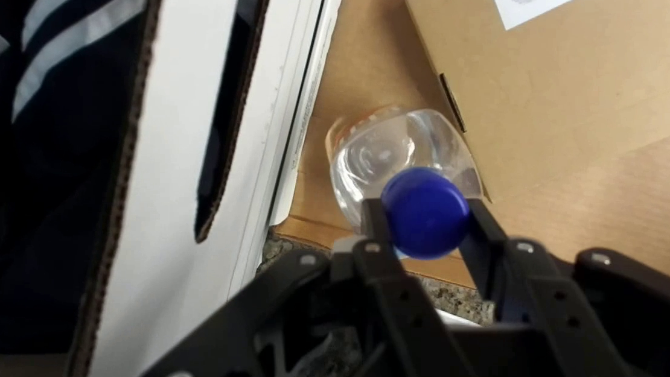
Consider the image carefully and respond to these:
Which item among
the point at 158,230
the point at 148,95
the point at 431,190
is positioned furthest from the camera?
the point at 431,190

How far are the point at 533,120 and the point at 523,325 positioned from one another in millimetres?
237

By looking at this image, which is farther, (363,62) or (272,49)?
(363,62)

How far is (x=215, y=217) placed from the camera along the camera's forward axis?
0.169 meters

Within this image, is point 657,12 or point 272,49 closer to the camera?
point 272,49

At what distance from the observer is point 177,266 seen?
0.137m

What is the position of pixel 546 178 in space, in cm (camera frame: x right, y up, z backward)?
(15.2, 0.7, -31.4)

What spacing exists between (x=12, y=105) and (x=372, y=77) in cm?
22.6

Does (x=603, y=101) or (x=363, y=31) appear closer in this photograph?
(x=603, y=101)

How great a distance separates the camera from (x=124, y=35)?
0.174 meters

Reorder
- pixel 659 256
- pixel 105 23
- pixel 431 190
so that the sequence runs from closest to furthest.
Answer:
pixel 431 190 < pixel 105 23 < pixel 659 256

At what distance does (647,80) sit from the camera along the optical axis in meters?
0.288

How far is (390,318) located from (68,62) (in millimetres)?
163

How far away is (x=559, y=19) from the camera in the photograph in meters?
0.289

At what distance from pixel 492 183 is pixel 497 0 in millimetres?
126

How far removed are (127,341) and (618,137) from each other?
0.319 m

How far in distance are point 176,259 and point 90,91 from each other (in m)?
0.087

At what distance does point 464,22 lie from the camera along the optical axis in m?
0.299

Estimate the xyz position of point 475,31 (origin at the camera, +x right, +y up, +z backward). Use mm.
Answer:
(96, 108, -299)

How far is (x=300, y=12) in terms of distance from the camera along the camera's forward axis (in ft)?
0.747

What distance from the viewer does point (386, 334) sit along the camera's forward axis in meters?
0.088

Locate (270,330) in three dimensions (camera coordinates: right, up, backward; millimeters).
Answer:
(-14, -31, -96)

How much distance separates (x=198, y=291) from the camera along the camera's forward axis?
0.173 metres
